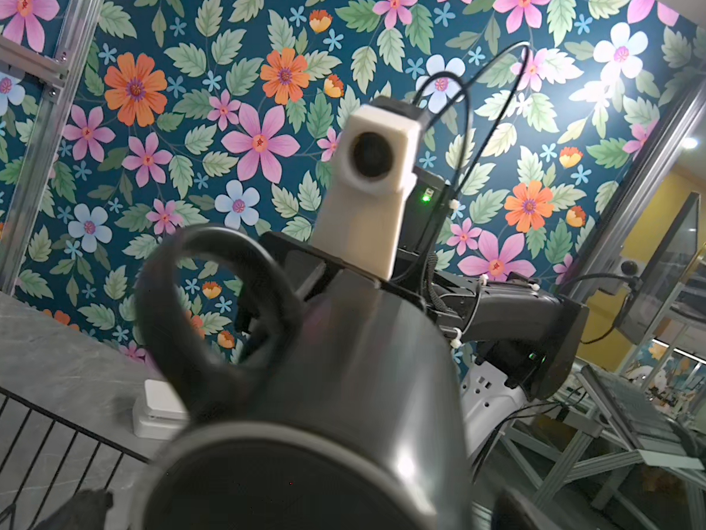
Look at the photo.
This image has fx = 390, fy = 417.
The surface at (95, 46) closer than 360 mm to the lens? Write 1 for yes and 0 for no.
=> 0
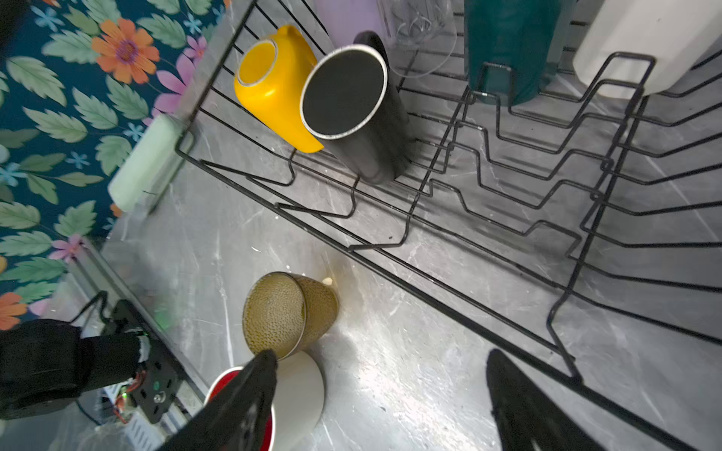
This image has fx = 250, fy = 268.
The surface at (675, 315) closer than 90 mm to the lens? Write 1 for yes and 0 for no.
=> 0
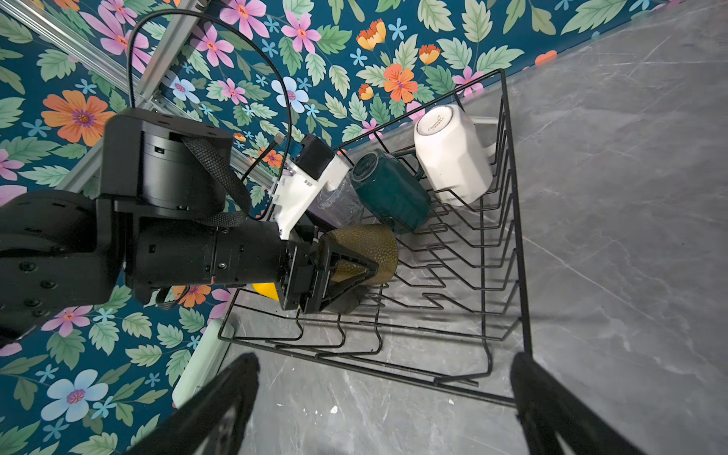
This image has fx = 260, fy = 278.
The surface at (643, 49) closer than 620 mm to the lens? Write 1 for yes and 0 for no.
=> 1
